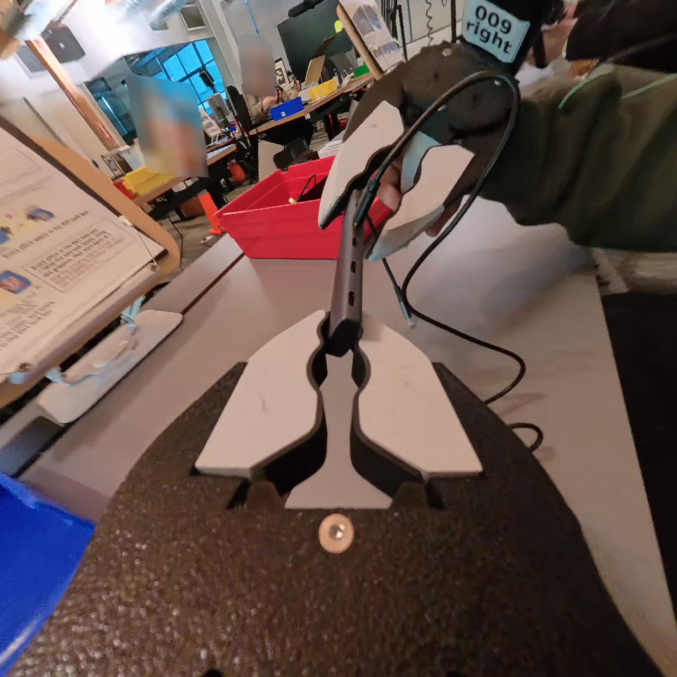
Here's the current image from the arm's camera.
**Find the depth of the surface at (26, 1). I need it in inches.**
133.0 in

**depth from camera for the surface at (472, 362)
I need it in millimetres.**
256 mm

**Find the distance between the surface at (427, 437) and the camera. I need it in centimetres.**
7.0 cm

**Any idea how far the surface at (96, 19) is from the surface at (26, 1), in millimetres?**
2027 mm

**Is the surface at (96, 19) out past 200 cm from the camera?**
Yes

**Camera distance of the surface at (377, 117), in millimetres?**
191 mm

